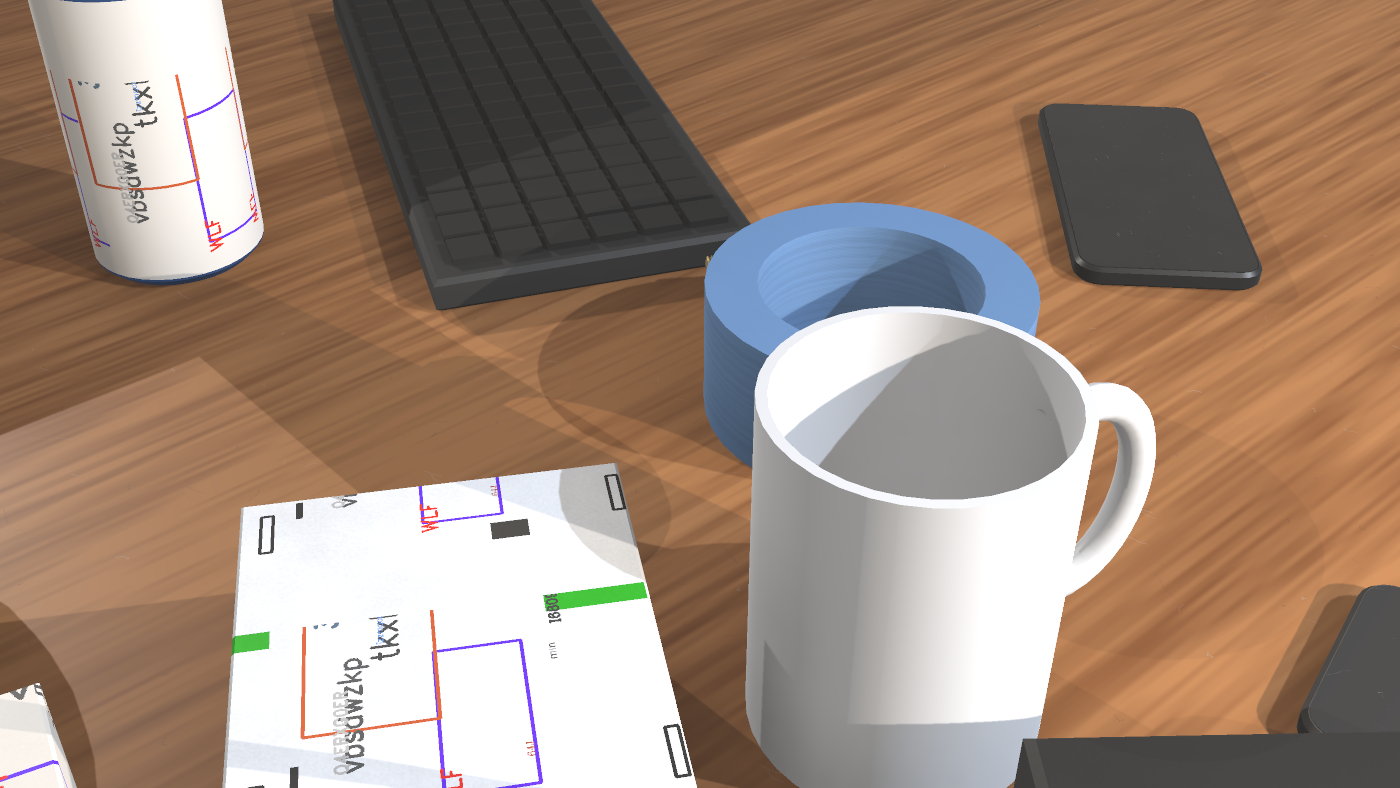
Query: The mug @ (920, 586) vs the keyboard @ (529, 148): is the first one nearer the camera?
Result: yep
Query: distance camera the phone @ (1144, 199)
Roughly is fine. Say it as you would aloud.
Result: sixty-four centimetres
Query: Measure how much further back the spot at (667, 623) is relative to the spot at (34, 780). Roughly is fine. Say it as you would aloud.
Result: fourteen centimetres
Query: the camera and the spot at (567, 28) more than 100 centimetres apart?
Result: nope
Query: Distance, the spot at (582, 676) to the mug @ (920, 586)? Roughly is fine. Say it as you would aloud.
Result: eight centimetres
Query: What's the z-distance of the spot at (630, 127) from the camera? Roughly is fine. Say it as you would aloud.
Result: sixty-eight centimetres
Query: For this image, determine the depth of the spot at (582, 676). Roughly is fine. Say it as you would aloud.
Result: thirty-four centimetres
